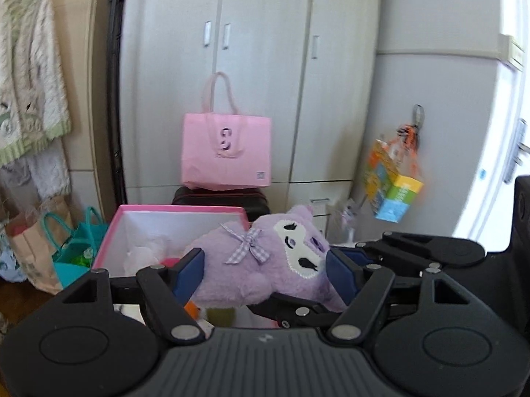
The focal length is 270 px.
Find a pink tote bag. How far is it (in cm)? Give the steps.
Location: (225, 149)
Endpoints: (183, 131), (270, 131)
Span in pixels = 270 - 183 = 87 px
True span ≈ 31.3 cm
Depth = focal length * true span / span in pixels = 270 * 31.3 / 87 = 97.1 cm
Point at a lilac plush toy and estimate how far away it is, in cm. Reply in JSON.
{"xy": [280, 255], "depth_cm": 14.7}
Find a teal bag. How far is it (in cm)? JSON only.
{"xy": [72, 258], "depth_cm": 84.5}
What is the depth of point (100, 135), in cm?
105.1
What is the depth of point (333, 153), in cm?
122.3
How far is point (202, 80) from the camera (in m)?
0.932
